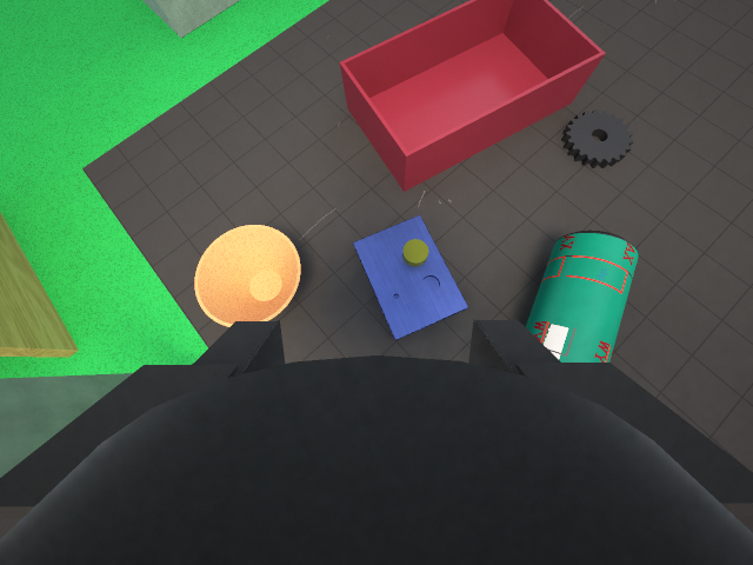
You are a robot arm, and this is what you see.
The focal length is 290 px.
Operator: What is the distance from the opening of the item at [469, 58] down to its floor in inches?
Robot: 2
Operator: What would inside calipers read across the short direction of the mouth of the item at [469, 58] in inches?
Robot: 4
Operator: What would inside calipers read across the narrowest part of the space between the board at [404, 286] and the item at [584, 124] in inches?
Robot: 6
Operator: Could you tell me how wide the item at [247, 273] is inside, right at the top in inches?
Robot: 3
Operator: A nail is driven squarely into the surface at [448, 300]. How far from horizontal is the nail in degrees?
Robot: 90
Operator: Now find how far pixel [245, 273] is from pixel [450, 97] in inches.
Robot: 11
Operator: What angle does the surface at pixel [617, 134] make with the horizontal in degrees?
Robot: 0
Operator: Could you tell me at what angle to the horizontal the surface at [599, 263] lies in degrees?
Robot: 14
